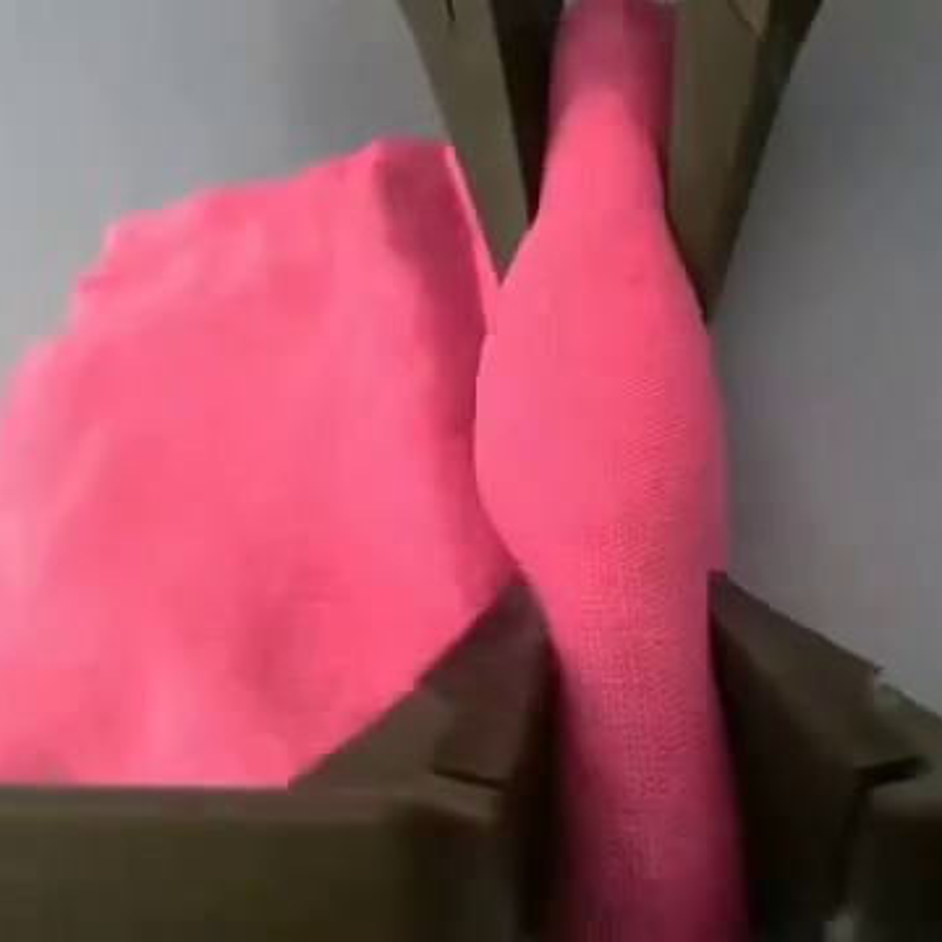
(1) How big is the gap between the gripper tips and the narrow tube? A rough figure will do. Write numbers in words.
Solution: Three centimetres.
